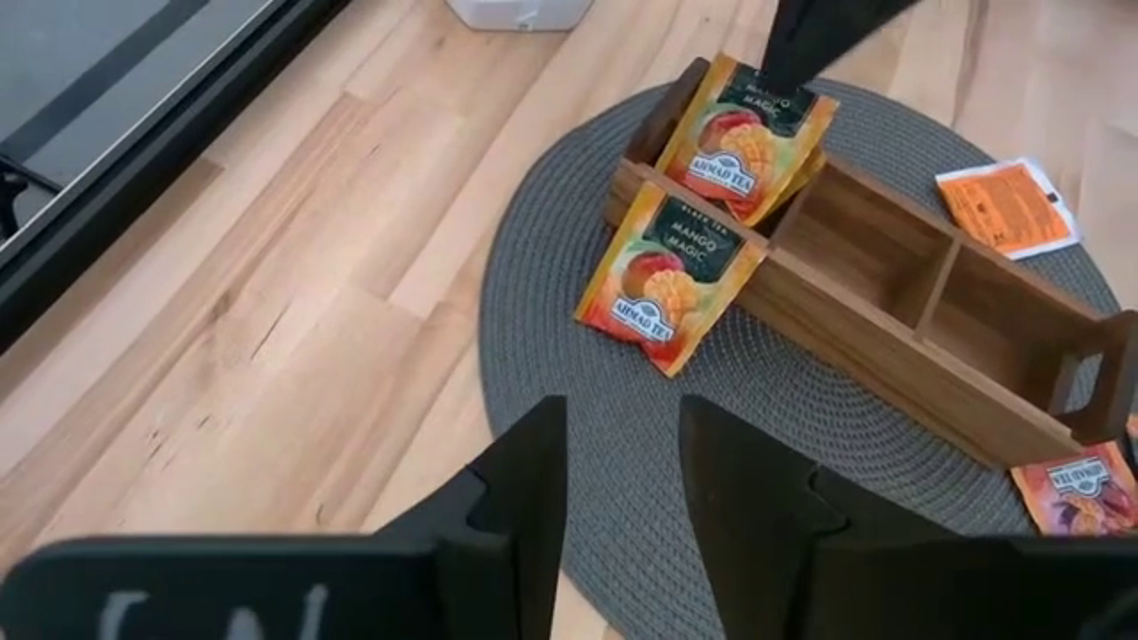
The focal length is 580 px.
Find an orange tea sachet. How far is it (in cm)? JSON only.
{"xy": [678, 264], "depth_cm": 27.7}
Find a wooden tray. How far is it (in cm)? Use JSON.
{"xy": [962, 338], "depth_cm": 30.8}
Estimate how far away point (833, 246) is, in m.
0.32
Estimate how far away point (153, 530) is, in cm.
23.5
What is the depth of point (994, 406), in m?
0.25
